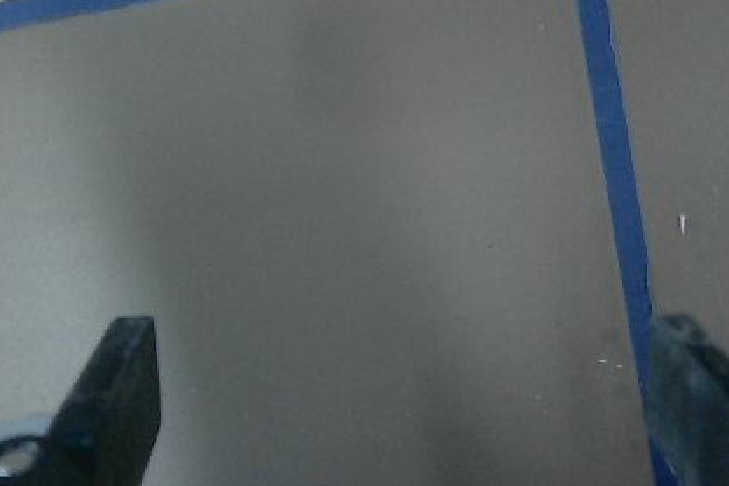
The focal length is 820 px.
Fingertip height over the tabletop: 0.111m
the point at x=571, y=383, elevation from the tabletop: 0.000m
